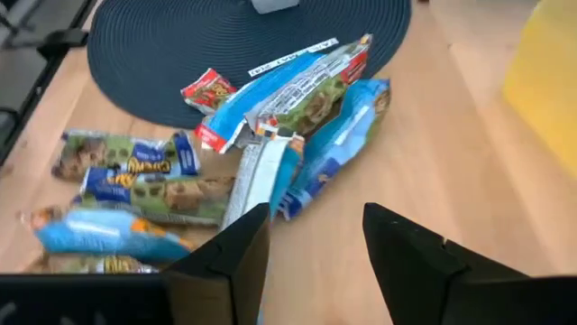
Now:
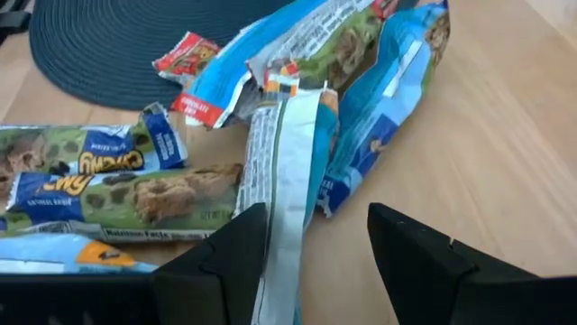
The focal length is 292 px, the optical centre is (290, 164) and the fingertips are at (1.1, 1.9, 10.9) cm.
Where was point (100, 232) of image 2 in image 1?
[139, 211]
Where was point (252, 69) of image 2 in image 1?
[247, 119]
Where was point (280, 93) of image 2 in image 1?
[264, 136]
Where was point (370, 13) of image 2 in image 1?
[339, 79]
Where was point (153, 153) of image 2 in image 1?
[177, 163]
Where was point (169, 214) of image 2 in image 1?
[185, 206]
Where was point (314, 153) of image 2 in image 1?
[277, 180]
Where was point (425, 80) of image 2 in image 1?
[368, 134]
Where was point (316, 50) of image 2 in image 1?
[294, 105]
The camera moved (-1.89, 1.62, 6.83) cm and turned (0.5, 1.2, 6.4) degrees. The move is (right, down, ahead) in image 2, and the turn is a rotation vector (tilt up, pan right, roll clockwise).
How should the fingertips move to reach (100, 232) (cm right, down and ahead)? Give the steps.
Match in image 1: (139, 211)
Lens distortion: small
With the camera's turn undone = (139, 211) rotated by (-0.5, -1.2, -6.4) degrees = (137, 231)
Shift in x = 137 - 100 = 37 px
Pixels from centre = 137 - 290 = -153 px
Depth = (focal length * move right - pixels from centre * move ahead) / shift = (292 * (-1.89) - (-153) * 6.83) / 37 = (-551.88 - (-1044.99)) / 37 = 493.11 / 37 = 13.3 cm
Right of the camera = (x - centre x) * depth / focal length = (100 - 290) * 13.3 / 292 = -8.7 cm
Down from the camera = (y - centre y) * depth / focal length = (232 - 164) * 13.3 / 292 = 3.1 cm
Offset = (right, down, depth) - fingertips = (-8.7, 3.1, 13.3) - (1.1, 1.9, 10.9) = (-9.8, 1.2, 2.4) cm
Between the fingers? no
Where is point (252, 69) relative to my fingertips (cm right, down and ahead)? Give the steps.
Match in image 1: (247, 119)
Lens distortion: small
With the camera's turn undone = (247, 119) rotated by (-0.5, -1.2, -6.4) degrees = (236, 127)
Shift in y = 127 - 69 = 58 px
Pixels from centre = 127 - 164 = -37 px
Depth = (focal length * move down - pixels from centre * move ahead) / shift = (292 * 1.62 - (-37) * 6.83) / 58 = (473.04 - (-252.71)) / 58 = 725.75 / 58 = 12.5 cm
Right of the camera = (x - centre x) * depth / focal length = (252 - 290) * 12.5 / 292 = -1.6 cm
Down from the camera = (y - centre y) * depth / focal length = (69 - 164) * 12.5 / 292 = -4.1 cm
Offset = (right, down, depth) - fingertips = (-1.6, -4.1, 12.5) - (1.1, 1.9, 10.9) = (-2.7, -6.0, 1.6) cm
Between the fingers? no
